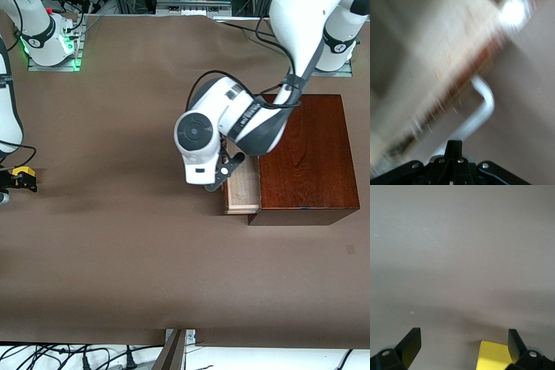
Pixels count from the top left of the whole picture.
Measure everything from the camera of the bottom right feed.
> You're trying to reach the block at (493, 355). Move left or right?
right
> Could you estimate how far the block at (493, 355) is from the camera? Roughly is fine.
roughly 210 mm
